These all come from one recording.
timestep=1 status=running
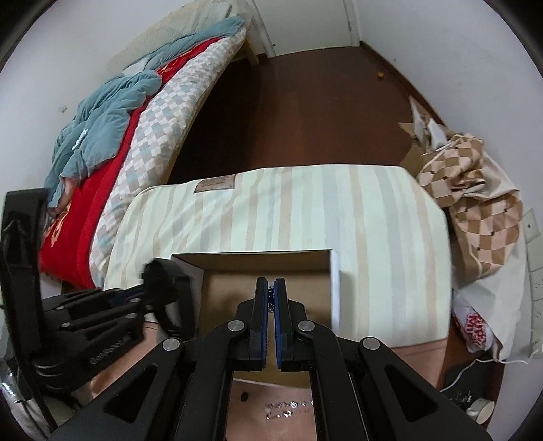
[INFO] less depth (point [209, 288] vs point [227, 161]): point [209, 288]
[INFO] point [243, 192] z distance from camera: 12.1 in
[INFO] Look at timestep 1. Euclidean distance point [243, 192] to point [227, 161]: 31.4 in
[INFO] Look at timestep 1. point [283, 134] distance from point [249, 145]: 7.4 in
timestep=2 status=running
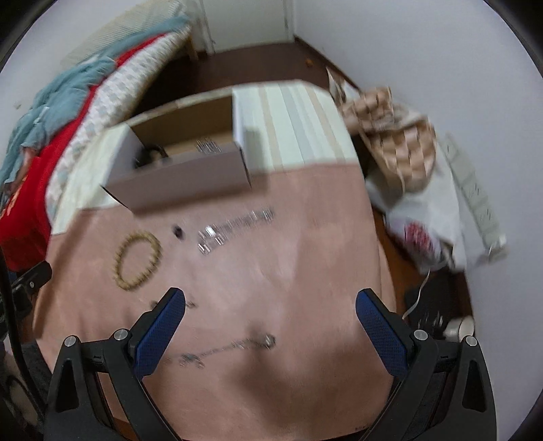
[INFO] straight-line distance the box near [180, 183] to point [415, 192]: 25.6 in
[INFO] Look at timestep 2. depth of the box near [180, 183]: 8.8 in
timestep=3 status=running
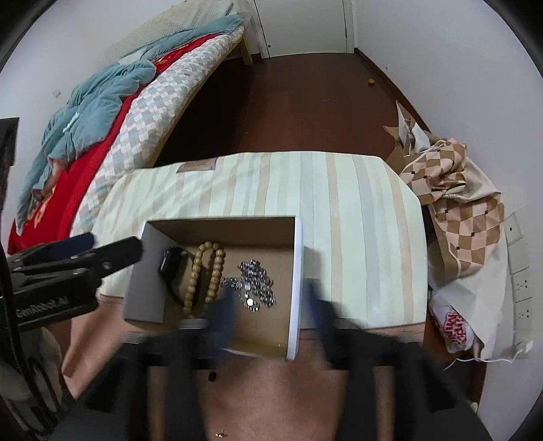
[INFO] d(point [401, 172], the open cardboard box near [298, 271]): 22.3 in
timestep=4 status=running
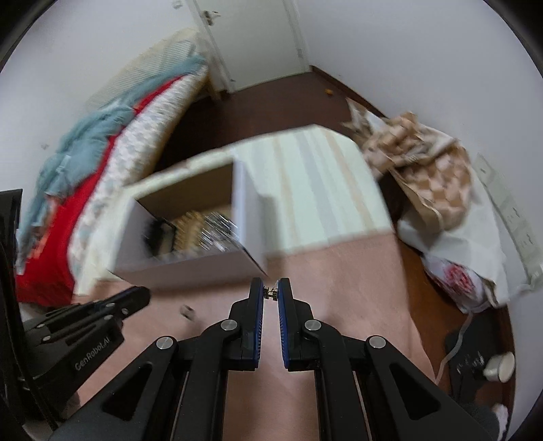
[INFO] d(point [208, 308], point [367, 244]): 7.3 in
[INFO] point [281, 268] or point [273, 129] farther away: point [273, 129]
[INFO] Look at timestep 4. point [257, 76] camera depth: 70.2 in
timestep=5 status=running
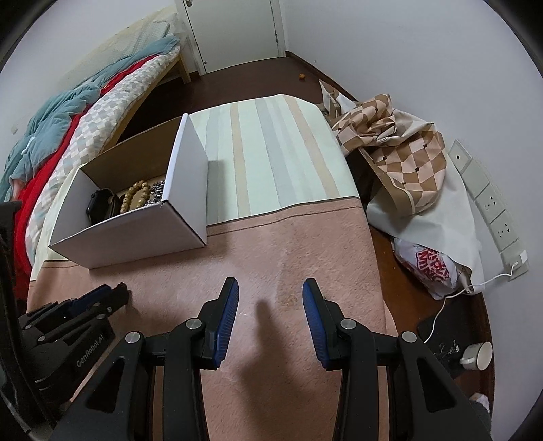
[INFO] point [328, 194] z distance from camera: 7.5 in
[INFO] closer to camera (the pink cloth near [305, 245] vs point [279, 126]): the pink cloth near [305, 245]
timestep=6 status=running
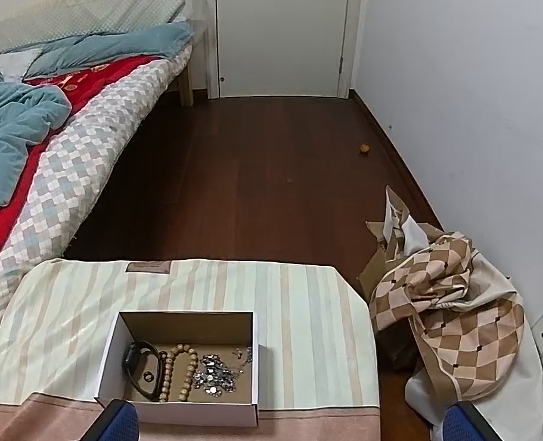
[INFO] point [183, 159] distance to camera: 68.6 in
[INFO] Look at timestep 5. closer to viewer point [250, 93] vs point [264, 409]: point [264, 409]
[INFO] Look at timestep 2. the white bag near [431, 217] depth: 18.5 in
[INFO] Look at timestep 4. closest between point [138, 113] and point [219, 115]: point [138, 113]
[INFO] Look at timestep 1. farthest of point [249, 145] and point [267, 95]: point [267, 95]
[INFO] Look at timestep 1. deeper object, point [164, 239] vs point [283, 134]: point [283, 134]
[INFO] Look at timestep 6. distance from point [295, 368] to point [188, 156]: 58.5 in
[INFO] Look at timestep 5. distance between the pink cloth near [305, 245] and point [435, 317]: 23.5 in
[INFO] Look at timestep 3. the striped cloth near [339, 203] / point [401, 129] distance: 23.3 in
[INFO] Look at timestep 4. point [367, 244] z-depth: 8.1 in
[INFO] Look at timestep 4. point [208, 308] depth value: 8.4 in
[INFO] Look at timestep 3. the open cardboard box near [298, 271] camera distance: 6.2 in
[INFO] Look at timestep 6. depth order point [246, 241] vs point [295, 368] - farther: point [246, 241]
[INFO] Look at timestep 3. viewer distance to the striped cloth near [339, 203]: 9.9 in
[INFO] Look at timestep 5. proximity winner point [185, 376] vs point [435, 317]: point [185, 376]
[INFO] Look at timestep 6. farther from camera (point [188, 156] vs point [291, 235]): point [188, 156]
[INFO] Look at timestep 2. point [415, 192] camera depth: 21.2 in
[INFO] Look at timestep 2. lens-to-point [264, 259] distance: 8.4 in
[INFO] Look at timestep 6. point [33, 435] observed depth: 13.3 in
